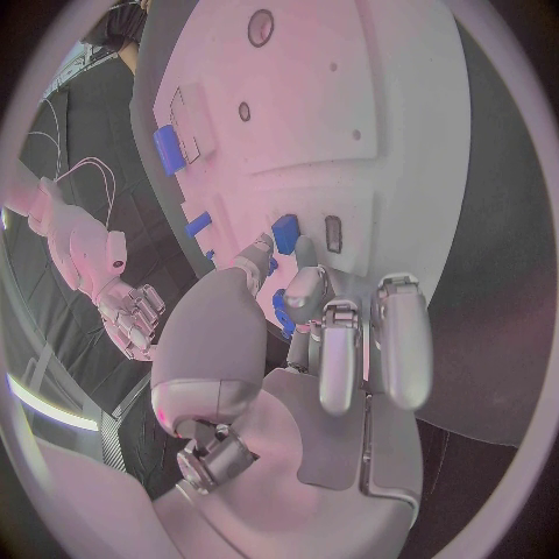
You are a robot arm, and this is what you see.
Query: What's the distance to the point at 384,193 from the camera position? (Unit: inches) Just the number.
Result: 2.9
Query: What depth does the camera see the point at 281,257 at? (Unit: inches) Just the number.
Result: 6.9
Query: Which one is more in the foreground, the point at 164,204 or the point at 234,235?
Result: point at 234,235
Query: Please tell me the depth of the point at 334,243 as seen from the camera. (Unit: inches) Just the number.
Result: 4.3
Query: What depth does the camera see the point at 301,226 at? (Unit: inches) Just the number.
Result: 4.8
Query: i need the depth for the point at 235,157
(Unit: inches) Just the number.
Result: 5.0
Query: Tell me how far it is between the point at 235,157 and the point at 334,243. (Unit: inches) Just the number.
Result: 4.3
